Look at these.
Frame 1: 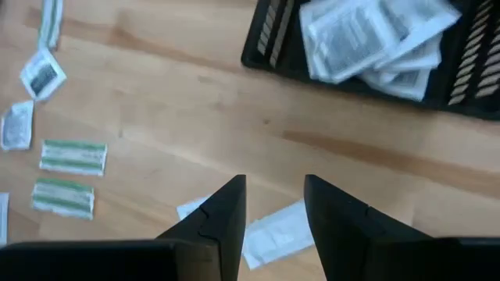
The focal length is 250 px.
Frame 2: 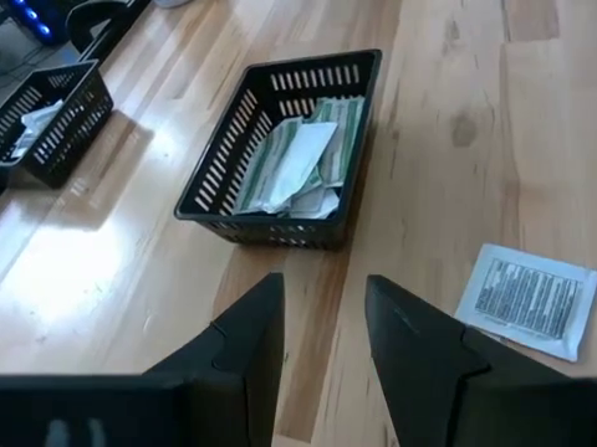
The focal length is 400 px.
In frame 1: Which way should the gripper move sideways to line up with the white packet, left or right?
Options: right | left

left

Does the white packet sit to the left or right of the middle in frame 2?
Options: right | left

right

